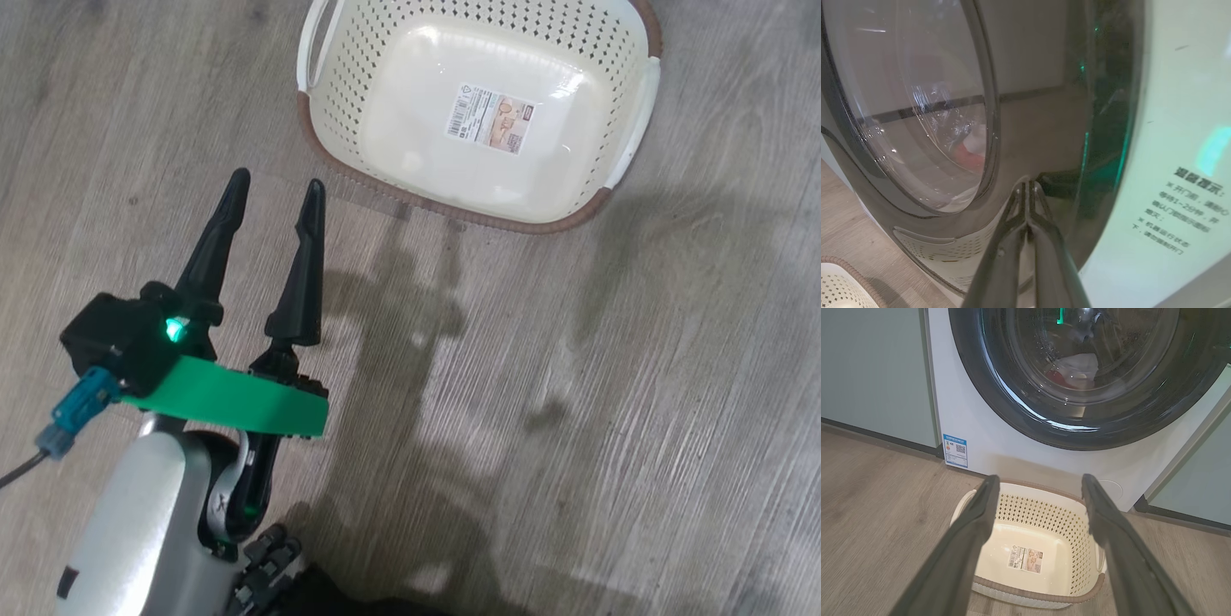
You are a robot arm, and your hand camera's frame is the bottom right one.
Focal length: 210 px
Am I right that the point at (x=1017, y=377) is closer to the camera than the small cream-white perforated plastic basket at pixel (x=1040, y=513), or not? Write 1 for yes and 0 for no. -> 1
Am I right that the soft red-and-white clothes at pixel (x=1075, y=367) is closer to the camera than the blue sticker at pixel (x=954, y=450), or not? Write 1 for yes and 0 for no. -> 1
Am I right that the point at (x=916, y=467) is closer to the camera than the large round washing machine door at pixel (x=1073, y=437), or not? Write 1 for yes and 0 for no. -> 0
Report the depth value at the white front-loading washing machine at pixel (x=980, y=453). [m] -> It's roughly 0.619 m from the lens.
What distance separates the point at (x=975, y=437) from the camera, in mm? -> Estimated at 583 mm.
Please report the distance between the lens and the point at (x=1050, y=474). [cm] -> 61.1 cm from the camera.
